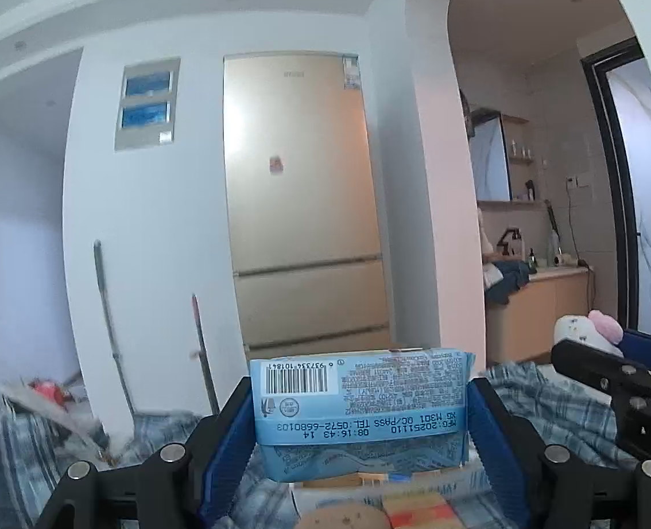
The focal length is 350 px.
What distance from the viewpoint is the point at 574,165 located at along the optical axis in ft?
5.704

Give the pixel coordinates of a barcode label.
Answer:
(296,378)

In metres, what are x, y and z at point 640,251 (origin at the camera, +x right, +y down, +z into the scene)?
(1.746, -0.117, 1.386)

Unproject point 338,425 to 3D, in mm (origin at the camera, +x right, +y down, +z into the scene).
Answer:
(3, 47, 96)

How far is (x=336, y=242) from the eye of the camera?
1196mm

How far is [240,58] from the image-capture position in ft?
3.675

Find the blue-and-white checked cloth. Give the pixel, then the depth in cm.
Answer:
[537, 401], 38.6 cm

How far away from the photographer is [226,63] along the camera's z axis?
111.1cm

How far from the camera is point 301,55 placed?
45.97 inches

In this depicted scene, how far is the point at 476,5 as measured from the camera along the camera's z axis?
4.634ft

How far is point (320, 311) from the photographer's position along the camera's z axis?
1.181 m

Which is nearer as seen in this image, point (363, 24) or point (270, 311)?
point (270, 311)

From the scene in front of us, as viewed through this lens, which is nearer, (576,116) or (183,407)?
(183,407)

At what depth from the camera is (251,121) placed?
113.4cm

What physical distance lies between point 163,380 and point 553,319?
6.406ft

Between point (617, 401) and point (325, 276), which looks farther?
point (325, 276)

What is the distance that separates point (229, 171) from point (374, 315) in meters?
0.701

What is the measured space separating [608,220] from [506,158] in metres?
0.740

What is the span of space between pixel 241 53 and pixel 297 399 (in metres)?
1.976
